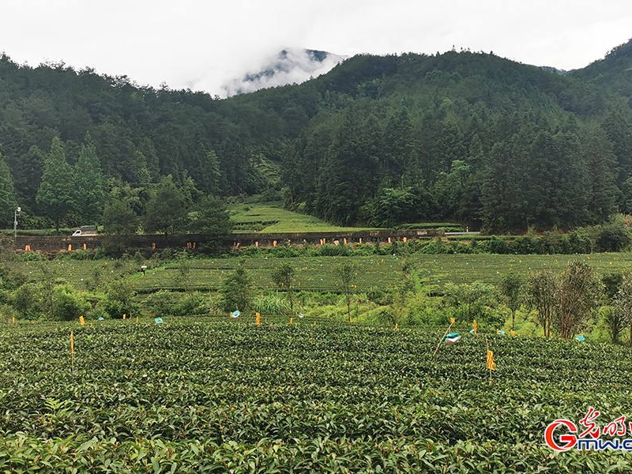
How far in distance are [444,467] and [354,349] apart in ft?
35.7

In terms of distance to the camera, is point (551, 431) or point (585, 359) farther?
point (585, 359)

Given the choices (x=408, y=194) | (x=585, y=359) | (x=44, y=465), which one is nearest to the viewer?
(x=44, y=465)

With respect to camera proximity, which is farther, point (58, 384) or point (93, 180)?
point (93, 180)

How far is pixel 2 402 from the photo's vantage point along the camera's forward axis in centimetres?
931

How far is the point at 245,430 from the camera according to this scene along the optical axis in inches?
303

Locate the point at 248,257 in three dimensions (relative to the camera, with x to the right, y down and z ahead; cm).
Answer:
(-816, 254, 5561)

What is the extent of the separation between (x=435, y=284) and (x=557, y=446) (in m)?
31.0

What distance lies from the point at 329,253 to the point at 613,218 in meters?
42.3

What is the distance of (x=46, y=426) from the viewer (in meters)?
8.17

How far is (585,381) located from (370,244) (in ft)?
149

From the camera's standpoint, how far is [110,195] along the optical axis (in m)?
80.7

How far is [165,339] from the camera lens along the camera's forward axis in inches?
679

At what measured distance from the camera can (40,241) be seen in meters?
60.4

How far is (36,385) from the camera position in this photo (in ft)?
34.3

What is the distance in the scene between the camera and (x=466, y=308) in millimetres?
26851

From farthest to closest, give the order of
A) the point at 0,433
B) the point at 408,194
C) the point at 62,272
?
the point at 408,194
the point at 62,272
the point at 0,433

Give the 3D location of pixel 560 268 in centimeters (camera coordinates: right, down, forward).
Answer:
(2145, 281, 3968)

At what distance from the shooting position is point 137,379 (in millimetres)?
11368

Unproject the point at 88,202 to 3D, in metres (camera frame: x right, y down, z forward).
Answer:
(-37.33, -5.64, 76.18)

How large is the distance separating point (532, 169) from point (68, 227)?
7153 cm

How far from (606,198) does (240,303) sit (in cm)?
6176

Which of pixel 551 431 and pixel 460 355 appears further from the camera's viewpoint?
pixel 460 355
